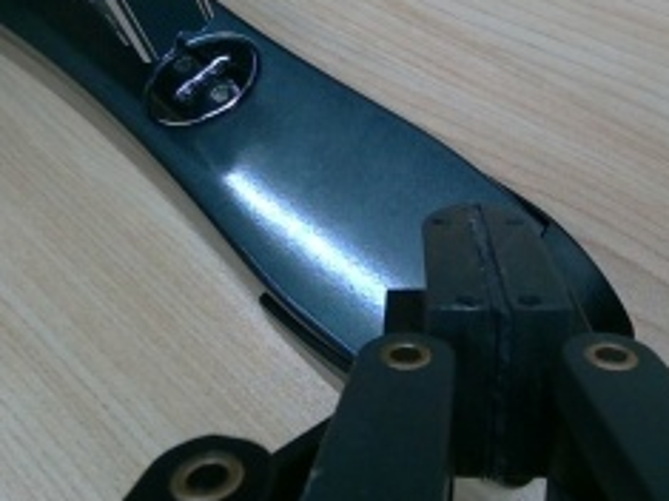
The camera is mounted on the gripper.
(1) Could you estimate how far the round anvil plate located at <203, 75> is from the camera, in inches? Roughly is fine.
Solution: 6 in
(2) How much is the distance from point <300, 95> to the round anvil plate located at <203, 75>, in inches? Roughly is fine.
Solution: 1 in
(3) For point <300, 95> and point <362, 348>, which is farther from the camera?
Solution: point <300, 95>
